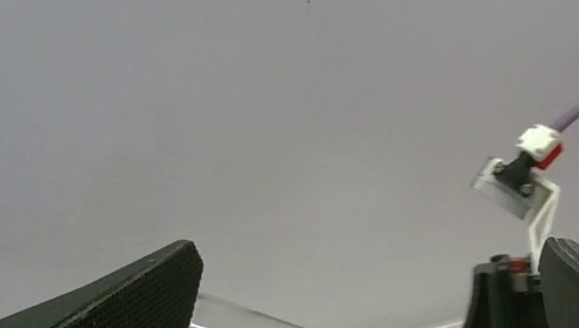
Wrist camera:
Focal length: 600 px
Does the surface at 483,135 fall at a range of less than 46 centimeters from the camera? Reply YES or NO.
NO

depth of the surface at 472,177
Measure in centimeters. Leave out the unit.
80.4

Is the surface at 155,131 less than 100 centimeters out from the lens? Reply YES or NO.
YES

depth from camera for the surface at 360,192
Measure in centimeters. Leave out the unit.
77.8

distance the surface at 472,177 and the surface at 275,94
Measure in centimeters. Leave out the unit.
30.1

